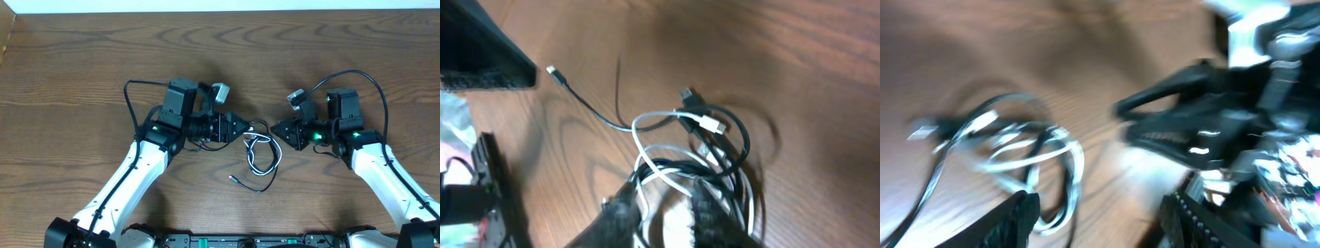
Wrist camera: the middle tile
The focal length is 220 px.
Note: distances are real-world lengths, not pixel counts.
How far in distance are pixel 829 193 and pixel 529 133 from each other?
0.464 m

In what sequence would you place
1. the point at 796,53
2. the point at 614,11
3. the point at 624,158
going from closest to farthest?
the point at 796,53 < the point at 624,158 < the point at 614,11

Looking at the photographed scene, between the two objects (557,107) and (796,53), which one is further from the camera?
(557,107)

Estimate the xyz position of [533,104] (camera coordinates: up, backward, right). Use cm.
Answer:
(4.1, -45.4, -26.0)

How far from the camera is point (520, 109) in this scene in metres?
0.481

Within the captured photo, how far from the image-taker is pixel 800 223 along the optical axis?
0.164 m

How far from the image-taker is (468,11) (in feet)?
0.423

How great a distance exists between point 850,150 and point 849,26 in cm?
10.0

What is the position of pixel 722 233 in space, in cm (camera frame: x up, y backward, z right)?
(-3.0, -6.1, 1.7)

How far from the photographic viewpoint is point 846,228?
0.149 m

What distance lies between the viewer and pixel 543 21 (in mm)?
537

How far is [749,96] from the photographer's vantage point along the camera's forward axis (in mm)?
208

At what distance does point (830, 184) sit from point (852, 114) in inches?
2.11

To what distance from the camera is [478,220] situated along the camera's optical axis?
36.7cm

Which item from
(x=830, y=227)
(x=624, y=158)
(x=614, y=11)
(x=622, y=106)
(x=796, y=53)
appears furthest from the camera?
(x=614, y=11)

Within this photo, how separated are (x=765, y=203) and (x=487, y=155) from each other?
530 mm

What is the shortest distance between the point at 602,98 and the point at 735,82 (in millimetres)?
194

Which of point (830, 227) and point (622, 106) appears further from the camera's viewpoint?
point (622, 106)

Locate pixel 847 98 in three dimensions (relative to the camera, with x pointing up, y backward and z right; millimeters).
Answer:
(19, -167, 140)

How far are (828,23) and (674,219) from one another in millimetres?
221

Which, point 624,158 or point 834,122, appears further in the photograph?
point 624,158

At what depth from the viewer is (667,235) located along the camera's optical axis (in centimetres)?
21.9

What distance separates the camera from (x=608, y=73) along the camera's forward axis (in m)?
0.337
